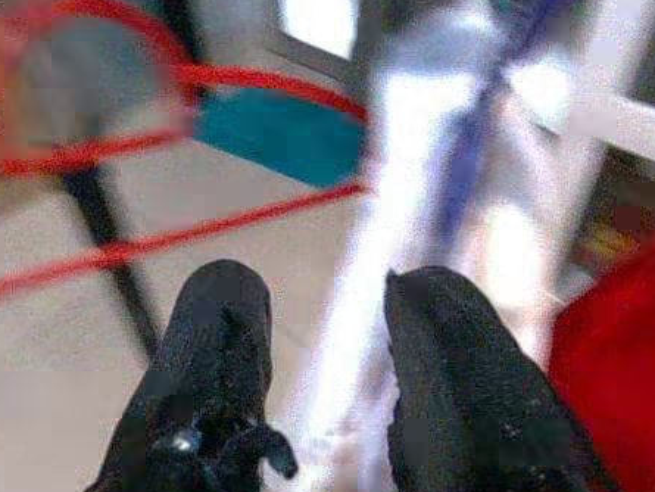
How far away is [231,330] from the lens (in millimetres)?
76

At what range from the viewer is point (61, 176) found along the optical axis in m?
0.316

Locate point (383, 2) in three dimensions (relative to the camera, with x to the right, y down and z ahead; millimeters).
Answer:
(103, -455, 1115)

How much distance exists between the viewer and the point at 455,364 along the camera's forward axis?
73 millimetres

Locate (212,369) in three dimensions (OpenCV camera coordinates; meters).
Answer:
(-0.013, 0.014, 0.069)

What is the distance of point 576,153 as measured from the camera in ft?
2.669

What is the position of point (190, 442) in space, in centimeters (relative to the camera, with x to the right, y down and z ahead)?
(-1.4, 2.1, 6.1)

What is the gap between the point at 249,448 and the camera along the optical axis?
0.062 meters

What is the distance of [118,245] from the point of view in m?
0.363

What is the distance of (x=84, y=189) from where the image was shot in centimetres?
33.0

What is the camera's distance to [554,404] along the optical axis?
6.6 centimetres

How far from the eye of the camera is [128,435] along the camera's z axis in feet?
0.205
